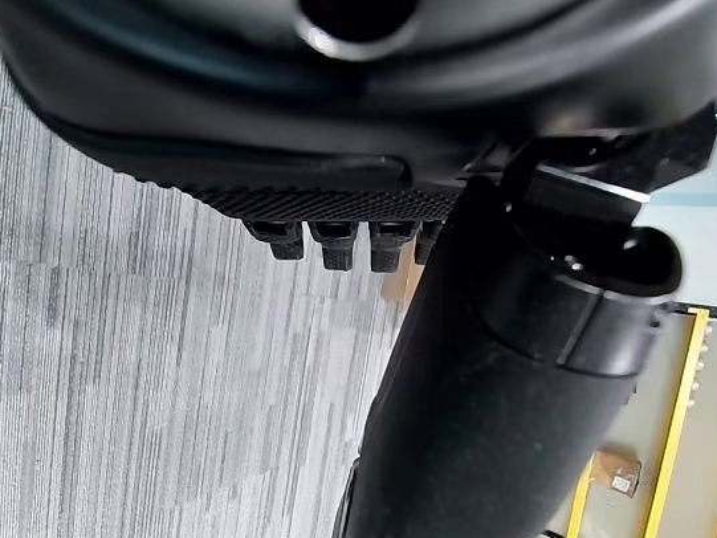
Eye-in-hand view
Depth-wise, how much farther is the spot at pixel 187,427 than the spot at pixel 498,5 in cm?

78 centimetres.

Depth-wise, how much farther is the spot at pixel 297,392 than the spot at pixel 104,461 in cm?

39 centimetres.

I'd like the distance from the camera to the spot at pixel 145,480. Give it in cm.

Estimated at 77 centimetres.

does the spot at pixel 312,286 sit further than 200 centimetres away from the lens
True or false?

False

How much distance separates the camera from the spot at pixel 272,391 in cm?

The camera is 101 centimetres from the spot at pixel 272,391.

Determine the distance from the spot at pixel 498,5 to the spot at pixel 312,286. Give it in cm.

Looks like 104 centimetres.

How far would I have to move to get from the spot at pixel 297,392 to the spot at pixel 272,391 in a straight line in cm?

Somewhere around 10 centimetres.

